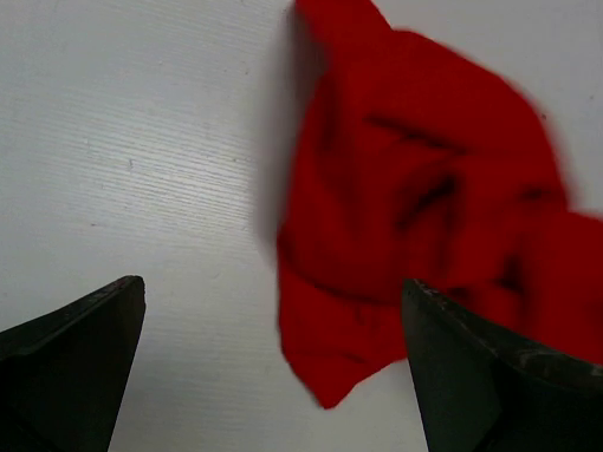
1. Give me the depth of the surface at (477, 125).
13.9 inches.
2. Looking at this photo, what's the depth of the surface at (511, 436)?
3.0 inches.
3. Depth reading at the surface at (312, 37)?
15.7 inches.
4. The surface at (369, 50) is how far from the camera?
14.3 inches.
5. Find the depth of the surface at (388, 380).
15.8 inches.
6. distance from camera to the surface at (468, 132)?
13.9 inches.
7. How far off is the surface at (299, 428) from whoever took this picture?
14.7 inches.
